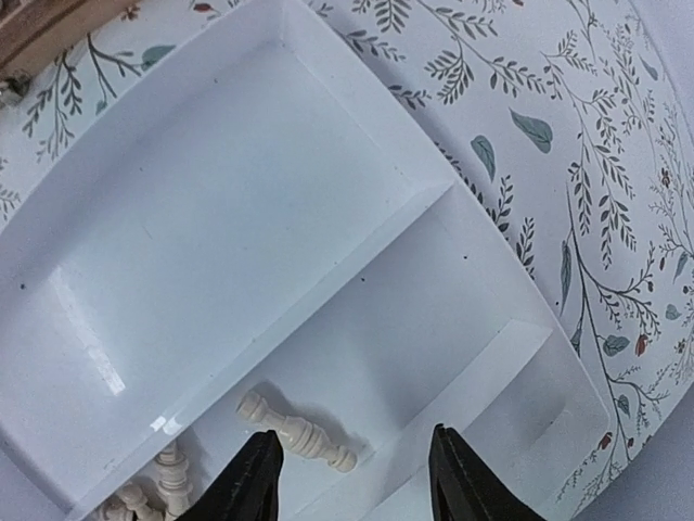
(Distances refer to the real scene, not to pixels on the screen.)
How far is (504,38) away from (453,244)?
0.125 meters

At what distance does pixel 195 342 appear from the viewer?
14.4 cm

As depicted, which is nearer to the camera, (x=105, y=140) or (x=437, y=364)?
(x=105, y=140)

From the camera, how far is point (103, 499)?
0.421 feet

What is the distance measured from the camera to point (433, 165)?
136mm

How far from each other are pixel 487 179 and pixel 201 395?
166mm

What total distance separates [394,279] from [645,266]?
19.2cm

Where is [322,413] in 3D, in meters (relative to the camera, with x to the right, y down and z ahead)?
(-0.012, 0.069, 0.155)

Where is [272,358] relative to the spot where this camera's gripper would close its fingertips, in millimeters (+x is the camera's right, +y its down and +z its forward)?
(-33, -10, 56)

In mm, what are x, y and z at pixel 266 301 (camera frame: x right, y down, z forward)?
(-34, 18, 149)

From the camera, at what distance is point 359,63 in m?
0.121

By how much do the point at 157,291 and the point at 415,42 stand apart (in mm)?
167

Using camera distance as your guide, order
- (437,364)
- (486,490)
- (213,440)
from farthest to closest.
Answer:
1. (437,364)
2. (213,440)
3. (486,490)

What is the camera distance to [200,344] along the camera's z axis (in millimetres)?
144

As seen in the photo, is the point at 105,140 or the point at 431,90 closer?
the point at 105,140

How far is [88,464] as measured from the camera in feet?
0.436

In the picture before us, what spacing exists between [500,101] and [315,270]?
12.9 cm

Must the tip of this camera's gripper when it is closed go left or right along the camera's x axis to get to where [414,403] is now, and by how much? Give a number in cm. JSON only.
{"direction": "right", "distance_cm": 3.0}

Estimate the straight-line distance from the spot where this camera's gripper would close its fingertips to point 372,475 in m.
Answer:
0.078

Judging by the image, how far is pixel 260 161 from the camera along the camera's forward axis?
0.147 meters

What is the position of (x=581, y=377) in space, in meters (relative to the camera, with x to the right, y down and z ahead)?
(0.143, 0.073, 0.188)

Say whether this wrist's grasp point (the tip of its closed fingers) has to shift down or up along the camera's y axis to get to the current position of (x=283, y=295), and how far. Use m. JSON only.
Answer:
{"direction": "up", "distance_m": 0.037}

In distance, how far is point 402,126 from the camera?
0.131 m

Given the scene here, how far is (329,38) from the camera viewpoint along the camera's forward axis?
4.78 inches

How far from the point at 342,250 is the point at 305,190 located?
0.096ft

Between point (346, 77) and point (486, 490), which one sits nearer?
point (486, 490)

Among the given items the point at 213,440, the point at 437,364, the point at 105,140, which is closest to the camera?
the point at 105,140
